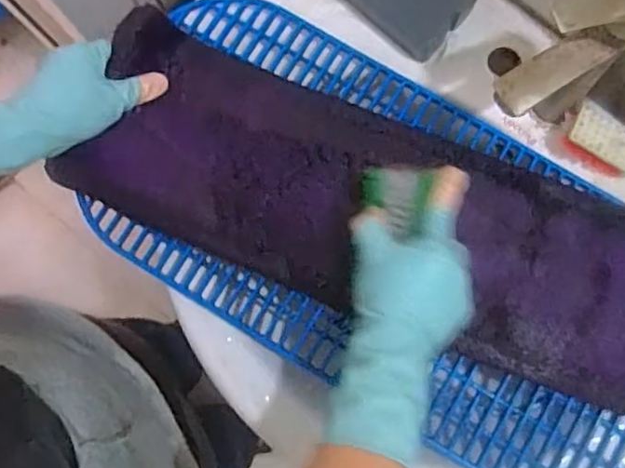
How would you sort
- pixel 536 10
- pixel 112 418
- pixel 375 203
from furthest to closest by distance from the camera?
pixel 536 10
pixel 375 203
pixel 112 418

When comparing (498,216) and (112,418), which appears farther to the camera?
(498,216)

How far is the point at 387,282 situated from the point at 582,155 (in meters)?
0.223

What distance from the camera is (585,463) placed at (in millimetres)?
497

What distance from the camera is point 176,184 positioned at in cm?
52.4

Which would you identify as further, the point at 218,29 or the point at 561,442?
the point at 218,29

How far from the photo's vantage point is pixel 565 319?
0.504 metres

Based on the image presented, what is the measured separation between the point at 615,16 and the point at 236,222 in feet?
1.039

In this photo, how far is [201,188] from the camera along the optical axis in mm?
525

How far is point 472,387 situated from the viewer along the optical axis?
514mm

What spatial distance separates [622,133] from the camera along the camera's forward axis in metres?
0.516

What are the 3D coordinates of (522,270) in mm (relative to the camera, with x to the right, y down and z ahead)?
(172, 29, 504)

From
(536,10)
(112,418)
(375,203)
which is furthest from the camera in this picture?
(536,10)

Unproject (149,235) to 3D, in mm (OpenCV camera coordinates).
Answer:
(-138, 1, 549)

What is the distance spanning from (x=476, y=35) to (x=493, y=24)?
0.058 feet

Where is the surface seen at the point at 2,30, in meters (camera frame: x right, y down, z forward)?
(-0.684, -0.455, 1.437)

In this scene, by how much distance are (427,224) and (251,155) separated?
0.538 ft

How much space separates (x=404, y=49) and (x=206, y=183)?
0.220 m

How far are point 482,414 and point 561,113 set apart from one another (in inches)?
10.52

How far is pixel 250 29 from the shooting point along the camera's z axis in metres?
0.572

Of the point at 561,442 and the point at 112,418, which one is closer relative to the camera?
the point at 112,418

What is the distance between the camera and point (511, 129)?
0.552 meters

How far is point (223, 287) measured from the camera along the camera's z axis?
21.33 inches
